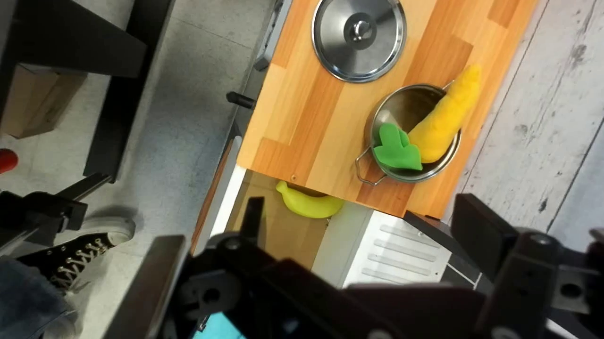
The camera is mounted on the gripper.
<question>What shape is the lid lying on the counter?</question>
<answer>The lid is round.</answer>
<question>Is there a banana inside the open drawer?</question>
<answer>Yes, a banana is lying in the open drawer.</answer>
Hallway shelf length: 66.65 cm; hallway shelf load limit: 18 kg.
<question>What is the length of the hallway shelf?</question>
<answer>The hallway shelf is 66.65 cm long.</answer>
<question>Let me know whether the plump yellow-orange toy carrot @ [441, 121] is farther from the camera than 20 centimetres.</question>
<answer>Yes.</answer>
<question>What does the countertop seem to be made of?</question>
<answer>Wood</answer>
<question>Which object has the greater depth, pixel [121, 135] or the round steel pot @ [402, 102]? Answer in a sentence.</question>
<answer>Pixel [121, 135] is the more distant one.</answer>
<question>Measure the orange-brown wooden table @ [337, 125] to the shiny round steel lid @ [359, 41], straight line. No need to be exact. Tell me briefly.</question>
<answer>Approximately 9 centimetres.</answer>
